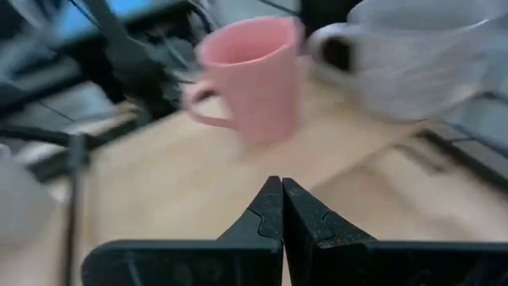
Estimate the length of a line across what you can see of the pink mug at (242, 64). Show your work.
Physical size ~ 11.1 cm
Edge pixels: (241, 135), (243, 20)
Apparent size = sqrt((243 - 241)**2 + (135 - 20)**2) = 115 px
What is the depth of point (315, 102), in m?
0.301
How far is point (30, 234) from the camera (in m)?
0.436
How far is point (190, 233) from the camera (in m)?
0.221
